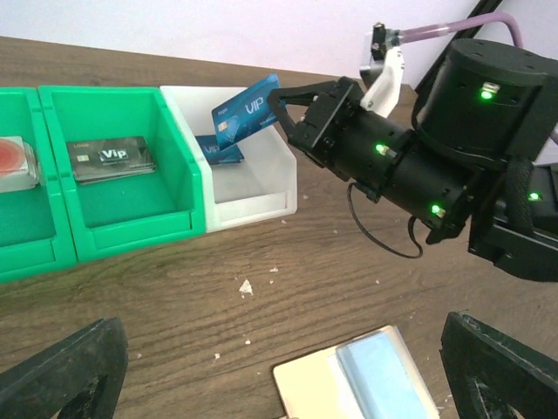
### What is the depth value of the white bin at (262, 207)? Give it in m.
The camera is 0.399 m from the white bin at (262, 207).

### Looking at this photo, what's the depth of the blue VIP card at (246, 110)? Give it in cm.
About 35.2 cm from the camera.

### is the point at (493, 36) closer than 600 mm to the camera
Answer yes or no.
No

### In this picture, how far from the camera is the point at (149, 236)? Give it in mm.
The point at (149, 236) sits about 329 mm away.

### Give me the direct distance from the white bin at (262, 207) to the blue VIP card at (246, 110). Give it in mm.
approx 111 mm

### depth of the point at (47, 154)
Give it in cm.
The point at (47, 154) sits about 29.5 cm away.

